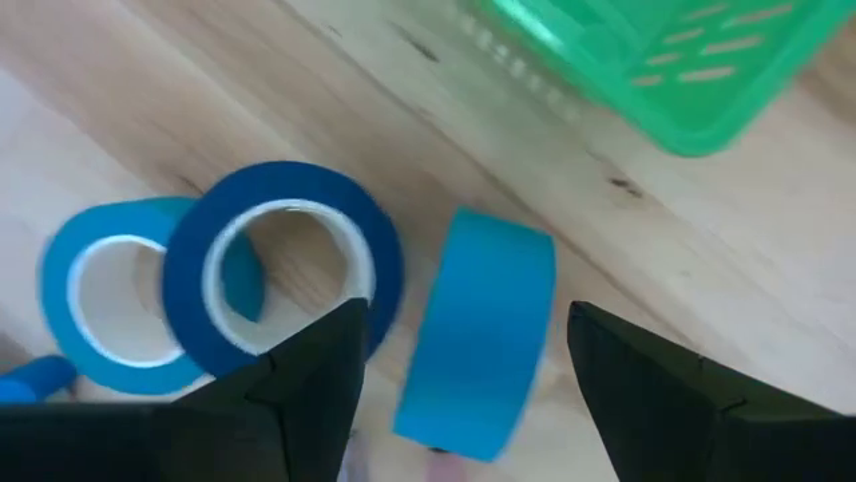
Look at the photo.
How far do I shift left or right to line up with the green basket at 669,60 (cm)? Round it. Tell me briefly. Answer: Approximately 5 centimetres to the right.
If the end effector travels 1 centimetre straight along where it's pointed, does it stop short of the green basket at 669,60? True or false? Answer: true
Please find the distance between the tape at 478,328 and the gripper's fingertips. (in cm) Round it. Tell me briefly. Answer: Looks like 1 centimetre.
